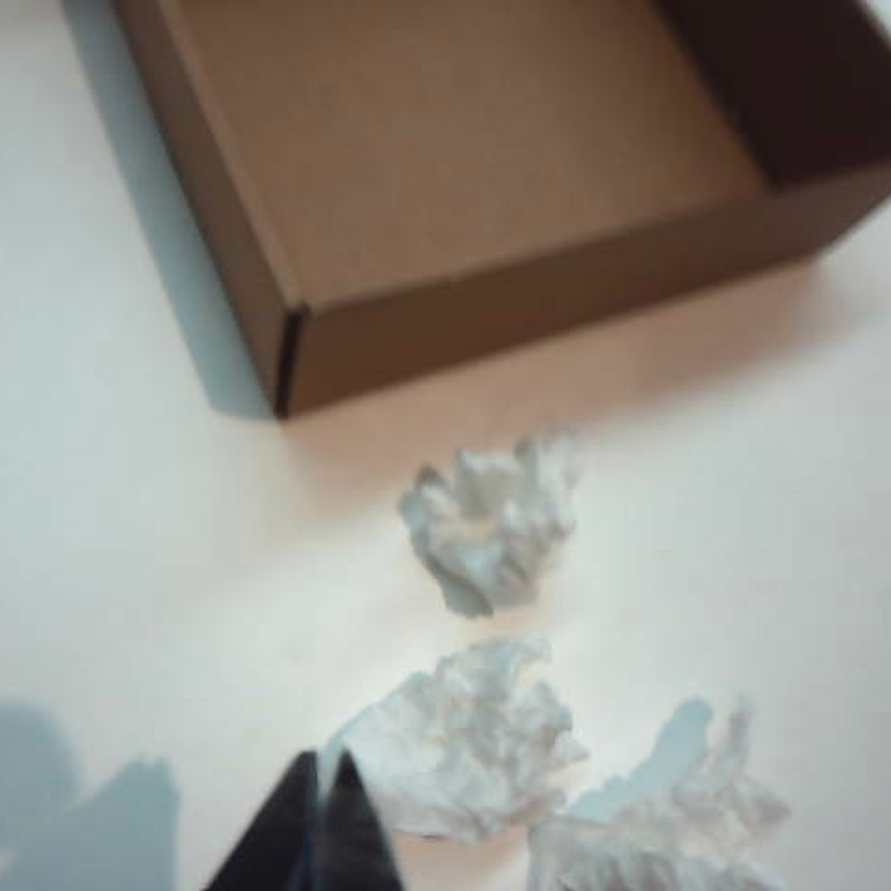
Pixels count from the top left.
Aiming the tool tip at the box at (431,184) without moving forward requires 1 cm to the right and 2 cm up.
Measured from the camera, the box is 27 cm away.
